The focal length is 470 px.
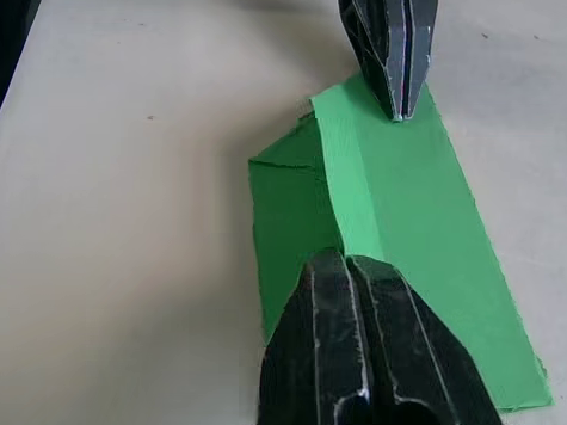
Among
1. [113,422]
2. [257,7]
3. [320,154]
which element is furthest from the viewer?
[257,7]

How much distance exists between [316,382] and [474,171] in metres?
0.13

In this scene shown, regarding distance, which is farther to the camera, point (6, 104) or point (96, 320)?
point (6, 104)

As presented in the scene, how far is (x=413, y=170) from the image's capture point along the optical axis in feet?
0.46

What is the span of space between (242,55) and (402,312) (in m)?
0.13

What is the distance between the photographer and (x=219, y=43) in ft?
0.57

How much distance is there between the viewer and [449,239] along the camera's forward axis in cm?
12.6

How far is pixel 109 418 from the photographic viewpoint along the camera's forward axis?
105 mm

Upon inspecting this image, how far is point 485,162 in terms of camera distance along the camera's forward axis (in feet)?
0.54

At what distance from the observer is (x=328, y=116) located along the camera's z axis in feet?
0.46

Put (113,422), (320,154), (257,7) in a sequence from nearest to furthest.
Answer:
(113,422) < (320,154) < (257,7)

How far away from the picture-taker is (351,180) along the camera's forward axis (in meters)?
0.13

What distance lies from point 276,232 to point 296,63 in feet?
0.25

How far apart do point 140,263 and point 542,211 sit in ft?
0.44

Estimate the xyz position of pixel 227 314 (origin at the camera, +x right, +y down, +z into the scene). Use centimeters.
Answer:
(-1.4, 2.6, 12.0)

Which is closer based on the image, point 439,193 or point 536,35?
point 439,193

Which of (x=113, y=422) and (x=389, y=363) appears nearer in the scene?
(x=389, y=363)

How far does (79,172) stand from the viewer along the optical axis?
13.8 cm

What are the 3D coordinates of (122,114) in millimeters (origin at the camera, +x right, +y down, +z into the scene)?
(-50, -31, 151)

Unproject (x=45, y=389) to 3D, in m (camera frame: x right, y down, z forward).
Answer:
(-0.052, 0.039, 0.106)

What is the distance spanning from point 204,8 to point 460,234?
0.13 meters

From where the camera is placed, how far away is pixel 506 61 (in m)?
0.20

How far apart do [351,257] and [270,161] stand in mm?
59
